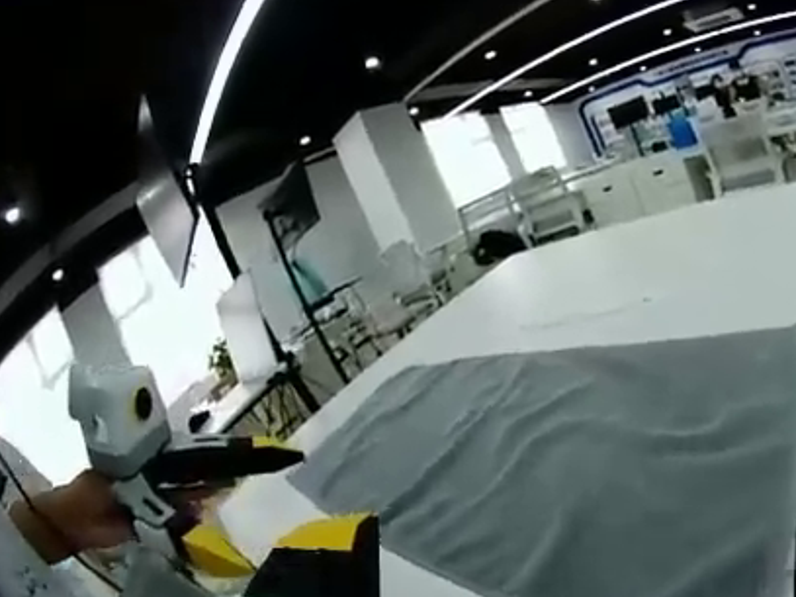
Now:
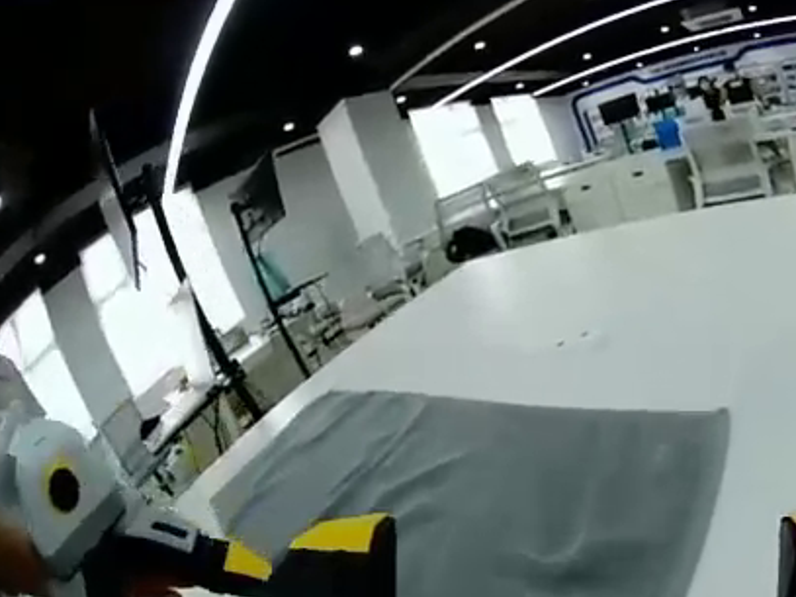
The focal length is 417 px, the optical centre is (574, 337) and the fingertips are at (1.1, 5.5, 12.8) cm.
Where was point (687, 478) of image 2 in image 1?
[787, 373]
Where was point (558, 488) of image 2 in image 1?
[681, 393]
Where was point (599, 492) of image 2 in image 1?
[712, 394]
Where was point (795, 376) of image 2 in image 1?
out of view
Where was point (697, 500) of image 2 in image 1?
out of view
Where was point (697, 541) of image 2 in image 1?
out of view
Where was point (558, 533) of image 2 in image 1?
[680, 429]
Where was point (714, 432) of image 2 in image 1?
out of view
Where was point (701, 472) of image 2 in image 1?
out of view
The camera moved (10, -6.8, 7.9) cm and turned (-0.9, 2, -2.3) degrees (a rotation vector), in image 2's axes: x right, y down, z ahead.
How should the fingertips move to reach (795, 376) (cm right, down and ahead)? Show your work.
Same point in image 1: out of view, so can't triangulate
Depth ~ 32.2 cm
Right of the camera ~ 19.0 cm
Down from the camera ~ 3.4 cm
From the fingertips = (right, down, depth) - fingertips = (19.0, 3.4, 32.2) - (1.1, 5.5, 12.8) = (17.9, -2.1, 19.4) cm
Between the fingers? no
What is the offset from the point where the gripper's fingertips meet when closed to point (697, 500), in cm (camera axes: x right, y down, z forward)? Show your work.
Same point in image 1: out of view, so can't triangulate
Depth ~ 25.3 cm
Right of the camera ~ 8.1 cm
Down from the camera ~ 10.8 cm
From the fingertips = (right, down, depth) - fingertips = (8.1, 10.8, 25.3) - (1.1, 5.5, 12.8) = (7.0, 5.3, 12.5) cm
Between the fingers? no
